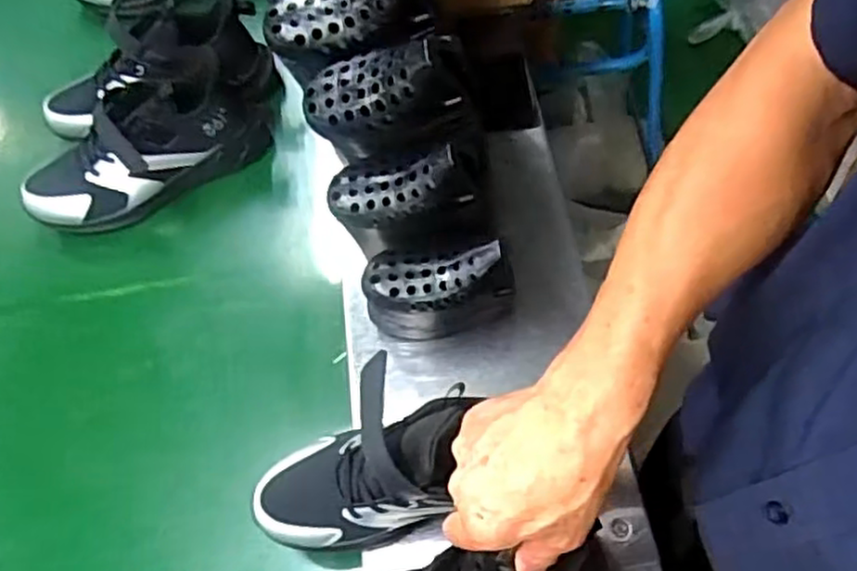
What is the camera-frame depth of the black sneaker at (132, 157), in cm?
79.6
